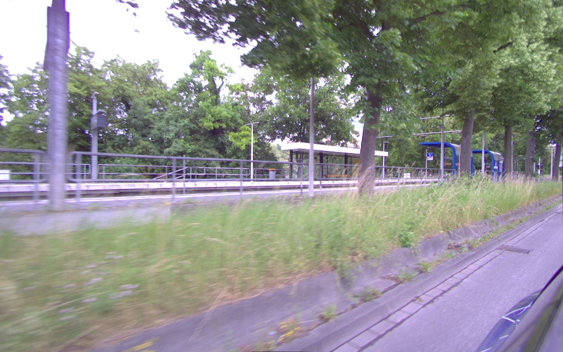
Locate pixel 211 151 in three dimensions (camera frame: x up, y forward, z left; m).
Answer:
(1.68, 23.79, 5.44)

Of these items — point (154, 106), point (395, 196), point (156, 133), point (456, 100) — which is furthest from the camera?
point (154, 106)

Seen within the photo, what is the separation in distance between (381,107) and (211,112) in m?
19.1

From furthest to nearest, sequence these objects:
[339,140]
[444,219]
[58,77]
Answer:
1. [339,140]
2. [444,219]
3. [58,77]

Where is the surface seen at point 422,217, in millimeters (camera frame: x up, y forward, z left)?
(-927, 6275, -3123)

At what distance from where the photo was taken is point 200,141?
23548mm

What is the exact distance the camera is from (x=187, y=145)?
2225 cm

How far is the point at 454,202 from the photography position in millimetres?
6969

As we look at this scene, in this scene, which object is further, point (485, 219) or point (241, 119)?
point (241, 119)

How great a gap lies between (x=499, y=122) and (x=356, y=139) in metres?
27.0

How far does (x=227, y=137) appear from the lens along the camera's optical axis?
950 inches

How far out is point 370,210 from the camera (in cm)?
581

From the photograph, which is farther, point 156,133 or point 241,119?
point 241,119

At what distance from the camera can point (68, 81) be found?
457 centimetres

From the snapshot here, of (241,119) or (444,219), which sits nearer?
(444,219)

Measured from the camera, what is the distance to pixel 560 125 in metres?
24.8

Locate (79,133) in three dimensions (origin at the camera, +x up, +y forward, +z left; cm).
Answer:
(286, 2220, 1515)

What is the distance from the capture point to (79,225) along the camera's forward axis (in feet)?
14.6

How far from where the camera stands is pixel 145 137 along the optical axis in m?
24.2

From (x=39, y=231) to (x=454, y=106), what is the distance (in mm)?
12324

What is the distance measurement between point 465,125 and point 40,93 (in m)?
30.5

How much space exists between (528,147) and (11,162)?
40.3 meters

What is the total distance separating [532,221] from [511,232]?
2661 millimetres
